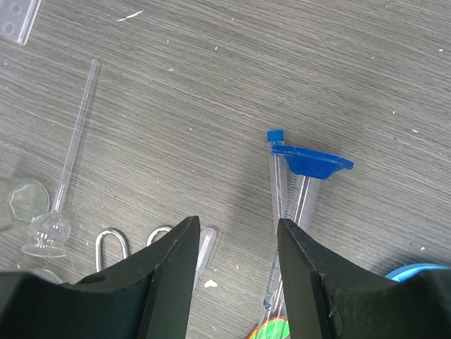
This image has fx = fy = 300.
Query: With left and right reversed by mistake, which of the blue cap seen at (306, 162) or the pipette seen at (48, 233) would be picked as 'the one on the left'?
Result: the blue cap
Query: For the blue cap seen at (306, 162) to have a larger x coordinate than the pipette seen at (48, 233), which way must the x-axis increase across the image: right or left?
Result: right
